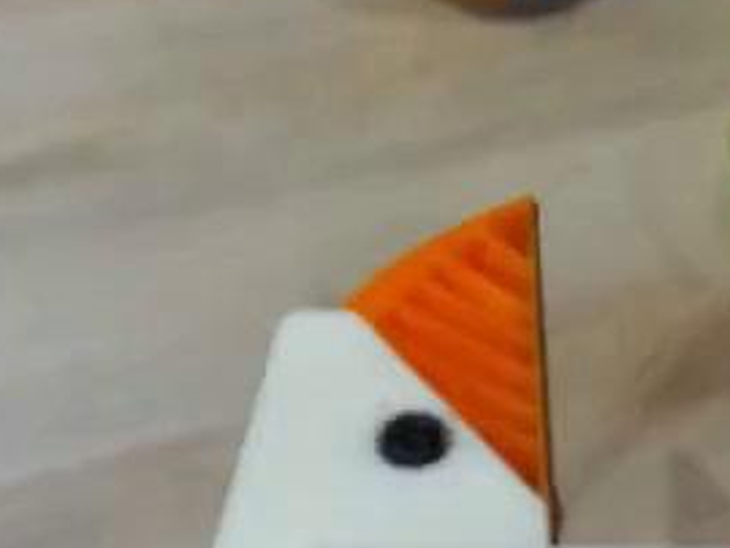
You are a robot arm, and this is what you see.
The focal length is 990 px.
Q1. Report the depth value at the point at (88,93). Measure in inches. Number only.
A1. 17.7

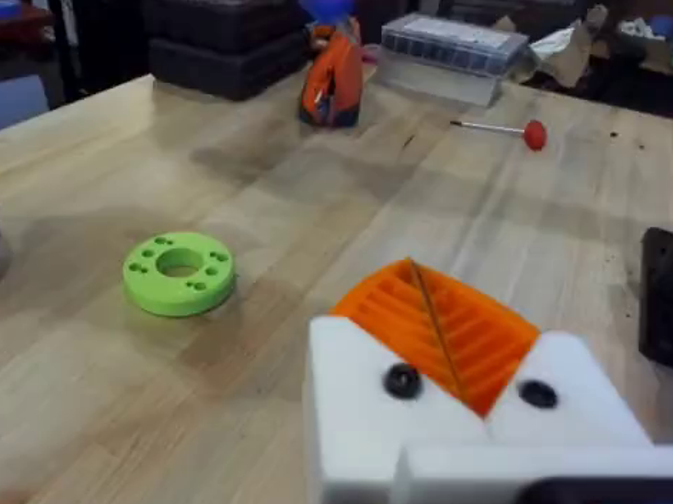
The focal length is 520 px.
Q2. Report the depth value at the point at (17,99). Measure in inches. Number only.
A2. 54.9

